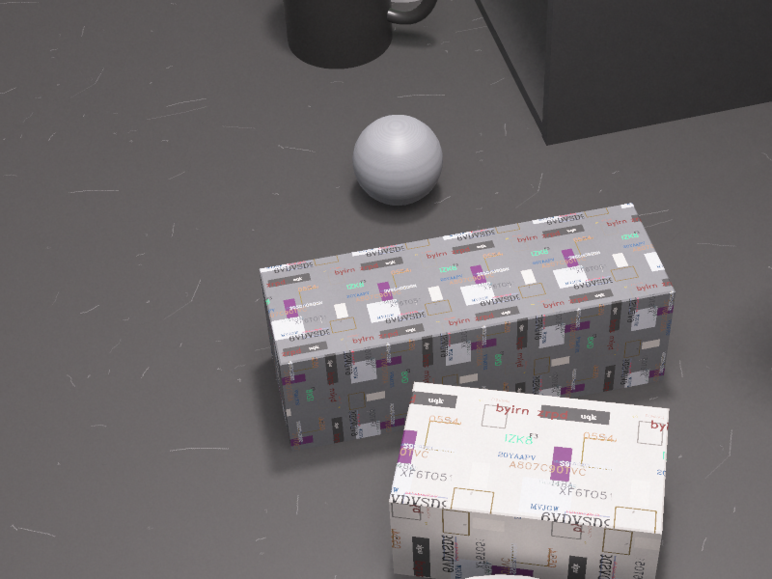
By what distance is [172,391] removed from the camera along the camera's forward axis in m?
0.85

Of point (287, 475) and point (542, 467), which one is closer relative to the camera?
point (542, 467)

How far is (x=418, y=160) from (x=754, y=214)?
0.699 feet

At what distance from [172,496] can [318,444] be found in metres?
0.08

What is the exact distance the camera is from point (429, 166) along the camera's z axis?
0.92 meters

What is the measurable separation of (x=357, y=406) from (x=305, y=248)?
0.16 meters

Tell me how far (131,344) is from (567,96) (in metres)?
0.32

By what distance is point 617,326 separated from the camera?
2.627 ft

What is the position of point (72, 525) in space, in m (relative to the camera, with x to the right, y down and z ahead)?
(-0.165, 0.125, 0.791)

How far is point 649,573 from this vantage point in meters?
0.72

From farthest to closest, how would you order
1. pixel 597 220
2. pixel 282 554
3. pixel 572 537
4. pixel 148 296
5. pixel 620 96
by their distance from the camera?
1. pixel 620 96
2. pixel 148 296
3. pixel 597 220
4. pixel 282 554
5. pixel 572 537

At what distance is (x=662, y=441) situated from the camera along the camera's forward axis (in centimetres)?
73.4

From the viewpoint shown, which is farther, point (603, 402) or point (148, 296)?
point (148, 296)

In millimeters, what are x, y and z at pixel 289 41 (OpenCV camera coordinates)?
(-68, -177, 1065)

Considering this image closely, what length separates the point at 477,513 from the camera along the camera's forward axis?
0.71 m

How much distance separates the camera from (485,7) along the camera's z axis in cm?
108.0

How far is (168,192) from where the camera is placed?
97.1cm
